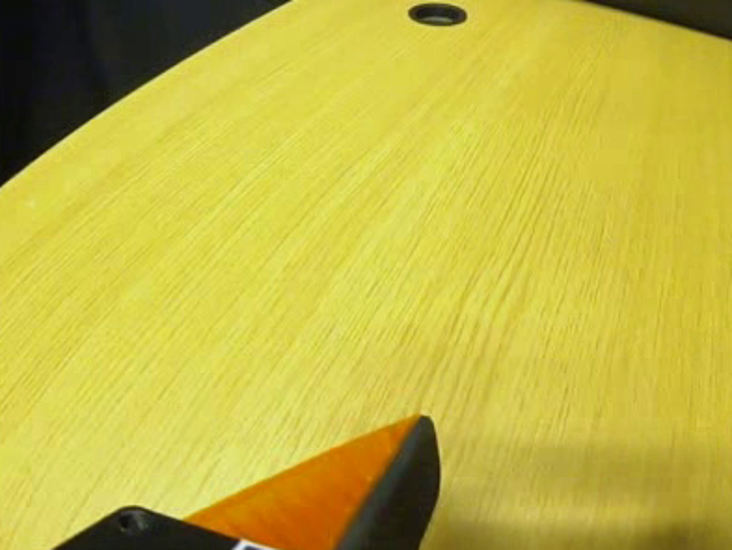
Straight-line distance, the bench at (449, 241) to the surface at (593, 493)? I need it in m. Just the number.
0.161
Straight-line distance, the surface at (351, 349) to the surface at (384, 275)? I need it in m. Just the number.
0.050
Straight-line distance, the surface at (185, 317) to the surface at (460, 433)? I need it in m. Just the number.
0.139
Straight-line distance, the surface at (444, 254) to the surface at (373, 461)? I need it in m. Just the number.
0.186
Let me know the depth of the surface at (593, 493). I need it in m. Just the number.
0.213
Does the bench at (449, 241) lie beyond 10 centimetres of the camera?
Yes.
